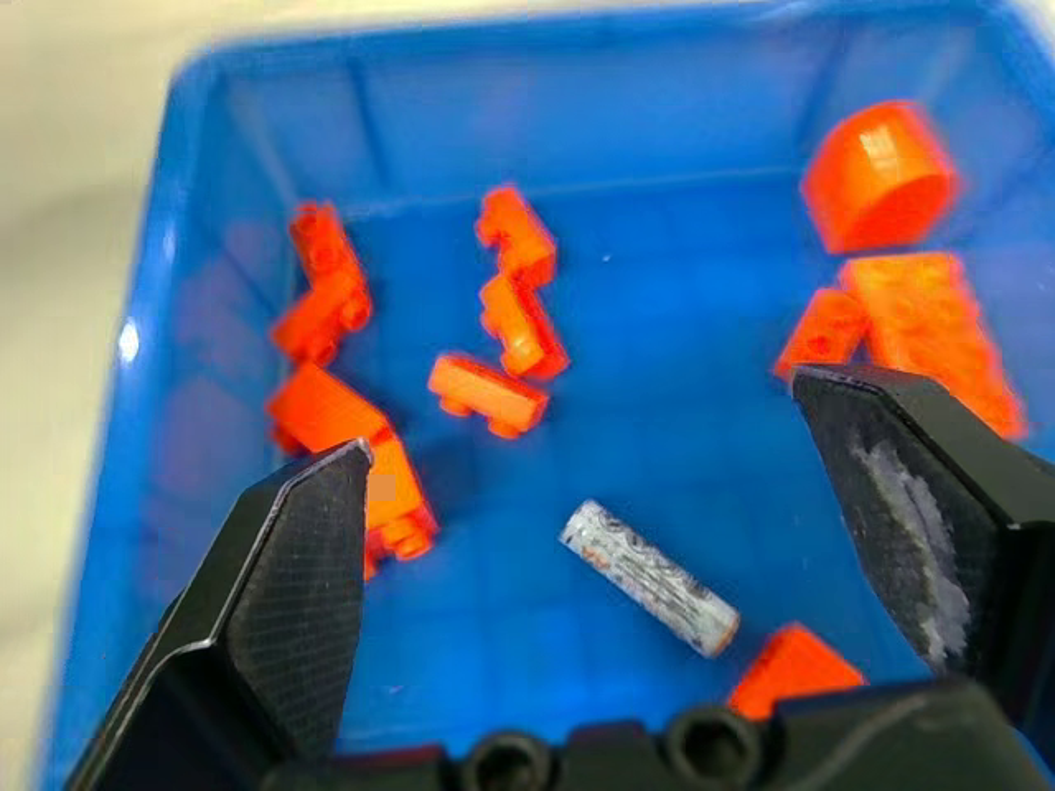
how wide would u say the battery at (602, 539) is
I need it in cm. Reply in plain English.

The breadth of the battery at (602, 539) is about 1.3 centimetres.

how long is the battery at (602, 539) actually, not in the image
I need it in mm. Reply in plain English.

A ruler laid along the battery at (602, 539) would read about 49 millimetres.

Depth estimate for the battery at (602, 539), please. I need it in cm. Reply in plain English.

The estimated depth of the battery at (602, 539) from the camera is 17.2 centimetres.

